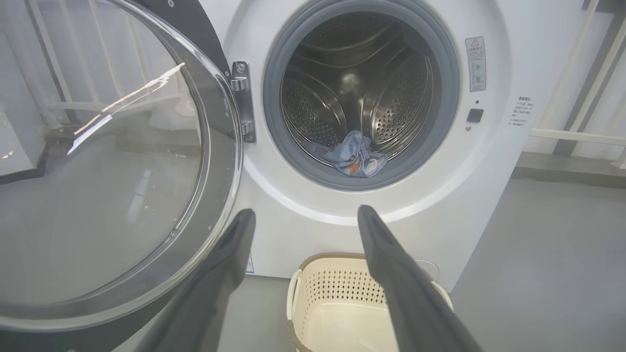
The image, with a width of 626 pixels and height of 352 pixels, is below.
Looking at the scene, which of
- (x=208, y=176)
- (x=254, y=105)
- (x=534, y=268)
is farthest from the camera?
(x=534, y=268)

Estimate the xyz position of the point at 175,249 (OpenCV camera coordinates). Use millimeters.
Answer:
(-172, 79, 301)

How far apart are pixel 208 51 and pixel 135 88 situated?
13.5cm

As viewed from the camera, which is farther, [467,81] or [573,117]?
[573,117]

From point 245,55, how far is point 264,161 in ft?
0.640

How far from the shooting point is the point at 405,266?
0.069 metres

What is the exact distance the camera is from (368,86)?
737mm

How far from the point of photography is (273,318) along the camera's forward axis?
22.31 inches

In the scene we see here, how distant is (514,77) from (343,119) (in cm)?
48.3

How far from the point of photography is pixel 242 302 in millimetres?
600

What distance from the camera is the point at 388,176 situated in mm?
479

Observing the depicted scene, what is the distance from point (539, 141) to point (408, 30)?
160.1cm

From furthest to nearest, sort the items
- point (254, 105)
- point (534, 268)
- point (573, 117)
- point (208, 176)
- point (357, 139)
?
point (573, 117) > point (534, 268) > point (357, 139) > point (254, 105) > point (208, 176)

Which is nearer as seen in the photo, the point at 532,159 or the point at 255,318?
the point at 255,318

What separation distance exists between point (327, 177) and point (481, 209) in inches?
12.56

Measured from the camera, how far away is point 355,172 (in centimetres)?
52.0

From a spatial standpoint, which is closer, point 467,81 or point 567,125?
point 467,81

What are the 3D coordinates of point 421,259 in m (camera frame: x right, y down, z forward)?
(0.258, 0.168, 0.553)

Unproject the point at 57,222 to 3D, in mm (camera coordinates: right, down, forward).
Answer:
(-210, 29, 189)

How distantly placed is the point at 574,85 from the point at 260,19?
1674 mm

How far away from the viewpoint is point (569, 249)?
789 mm

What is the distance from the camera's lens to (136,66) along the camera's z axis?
0.719 feet

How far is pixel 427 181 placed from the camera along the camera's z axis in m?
0.476
